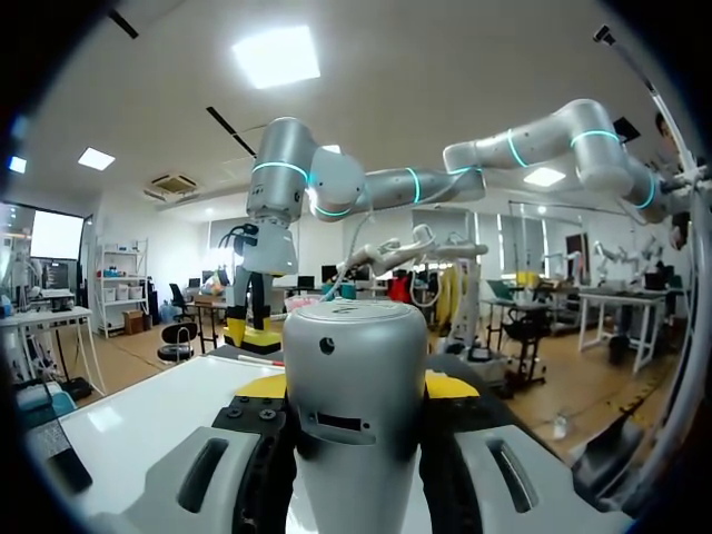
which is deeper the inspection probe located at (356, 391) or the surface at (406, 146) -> I think the surface at (406, 146).
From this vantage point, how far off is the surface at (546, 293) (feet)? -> That's 6 feet.
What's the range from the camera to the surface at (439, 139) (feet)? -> Approximately 8 feet.
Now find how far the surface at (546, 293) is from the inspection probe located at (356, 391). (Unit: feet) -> Around 9 feet, point to point.
